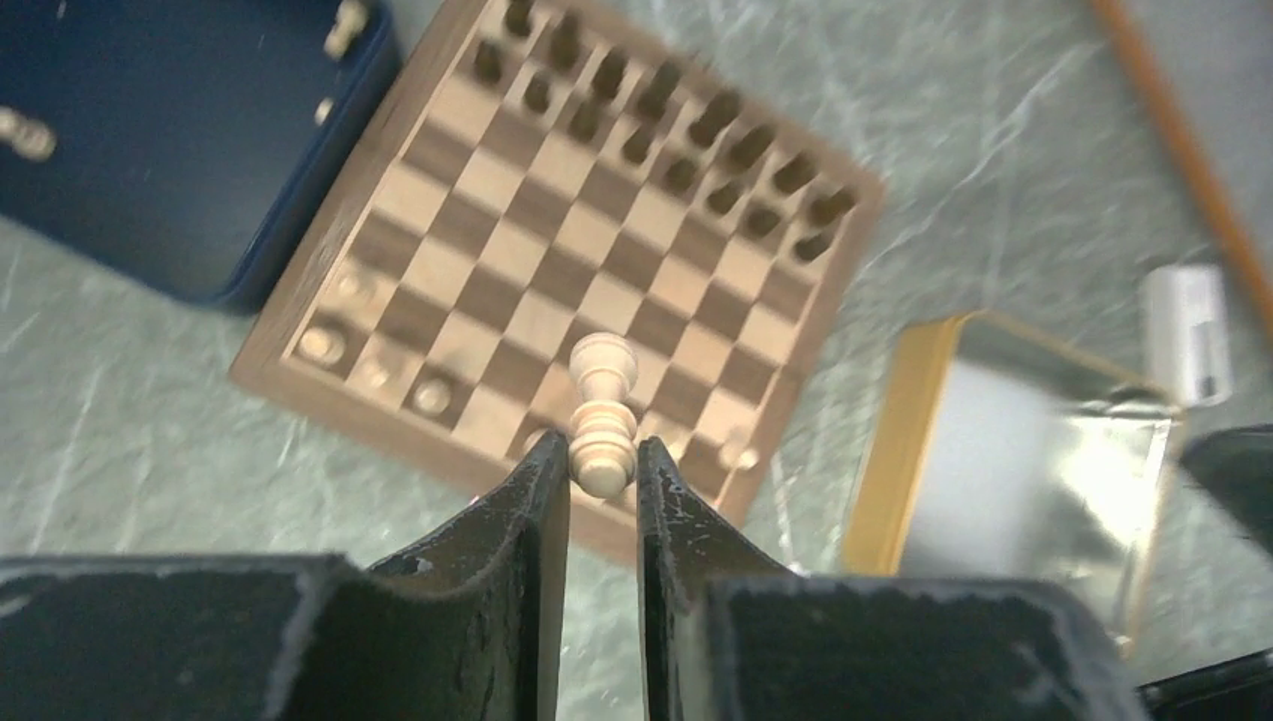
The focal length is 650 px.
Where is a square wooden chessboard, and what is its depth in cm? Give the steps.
Location: (518, 232)
Edges: (349, 162), (808, 375)
Apparent size = √((808 - 349)² + (375 - 162)²) = 506 px
Actual size ≈ 28.8 cm
Depth = focal length · actual size / apparent size = 650 · 28.8 / 506 = 37.0 cm
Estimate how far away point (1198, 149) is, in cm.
48.1
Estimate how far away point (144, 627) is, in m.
0.032
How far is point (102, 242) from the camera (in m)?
0.337
